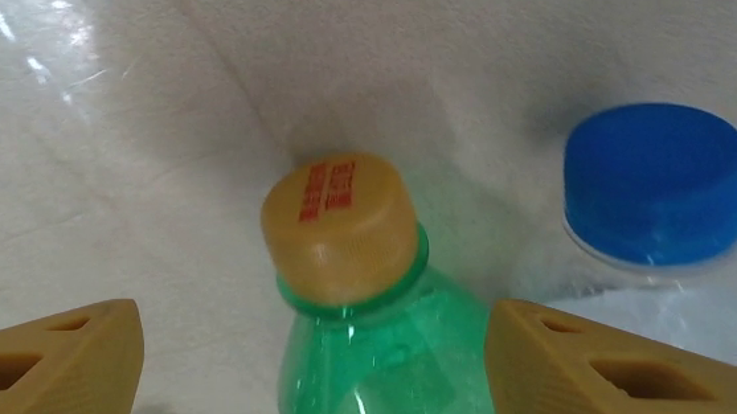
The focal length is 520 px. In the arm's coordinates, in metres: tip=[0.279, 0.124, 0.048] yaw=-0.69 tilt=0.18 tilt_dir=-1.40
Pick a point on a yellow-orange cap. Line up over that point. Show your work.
Yellow-orange cap: pixel (334, 208)
Going straight down, the gripper lands at: (310, 302)
Offset right in the picture ≈ 0.005 m
Offset up in the picture ≈ 0.016 m
Picture right, in the arm's axes = (cos(yaw), sin(yaw)) = (cos(-0.69), sin(-0.69)) = (0.771, -0.637)
Picture up, in the arm's axes = (-sin(yaw), cos(yaw)) = (0.637, 0.771)
Move = offset right × picture right + offset up × picture up = 0.005 × (0.771, -0.637) + 0.016 × (0.637, 0.771) = (0.014, 0.009) m
Goal = tip + move = (0.279, 0.124) + (0.014, 0.009) = (0.293, 0.133) m
Length of the move = √(0.014² + 0.009²) = 0.017 m
Lined up to begin with (within 0.02 m)? 0.017 < 0.02, so yes
